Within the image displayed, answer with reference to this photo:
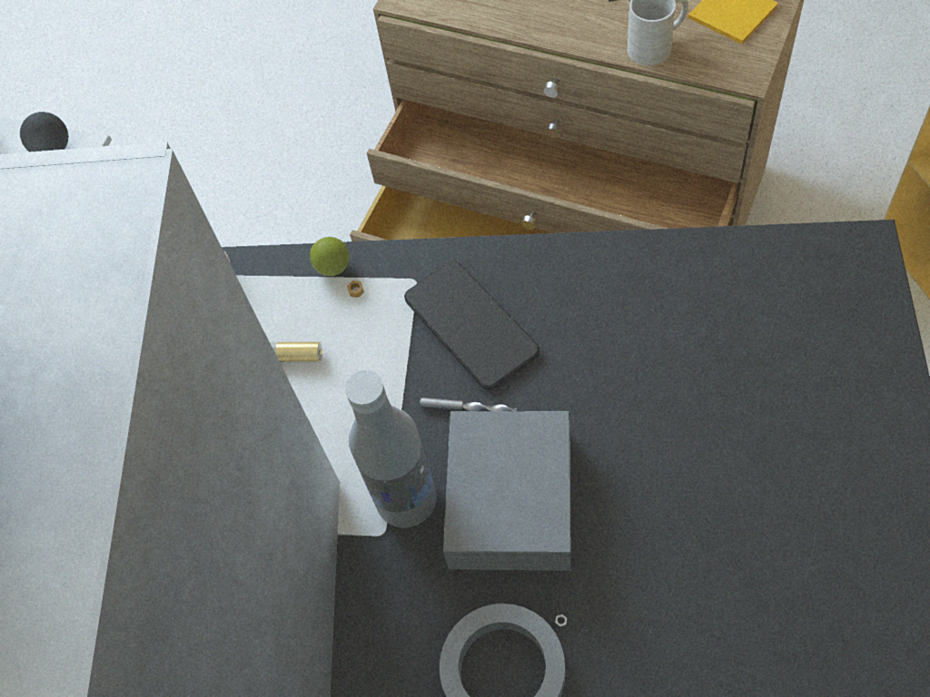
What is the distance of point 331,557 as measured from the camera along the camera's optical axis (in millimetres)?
989

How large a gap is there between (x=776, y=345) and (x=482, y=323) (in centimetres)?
30.0

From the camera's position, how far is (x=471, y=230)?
6.784 feet

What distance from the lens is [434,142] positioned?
2.056m

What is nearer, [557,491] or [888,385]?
[557,491]

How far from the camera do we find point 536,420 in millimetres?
1007

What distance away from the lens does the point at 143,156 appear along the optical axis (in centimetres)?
61.8

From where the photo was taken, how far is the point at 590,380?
42.51 inches

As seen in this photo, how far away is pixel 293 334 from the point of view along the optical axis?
3.737 feet

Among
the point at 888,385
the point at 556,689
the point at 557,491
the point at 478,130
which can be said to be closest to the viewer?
the point at 556,689

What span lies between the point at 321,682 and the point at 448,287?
0.432 meters

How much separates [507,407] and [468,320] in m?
0.110

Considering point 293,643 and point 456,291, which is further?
point 456,291

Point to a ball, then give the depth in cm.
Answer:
(330, 256), 113.8 cm

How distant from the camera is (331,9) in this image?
2.574m

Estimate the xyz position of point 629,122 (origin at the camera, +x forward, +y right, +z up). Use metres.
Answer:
(1.793, 0.277, 0.381)

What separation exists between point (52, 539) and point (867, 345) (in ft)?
2.721

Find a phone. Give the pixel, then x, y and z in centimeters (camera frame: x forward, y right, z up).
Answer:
(471, 325), at (111.4, 0.7, 2.4)

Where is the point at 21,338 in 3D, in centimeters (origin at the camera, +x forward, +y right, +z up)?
(56.3, -23.4, 0.6)
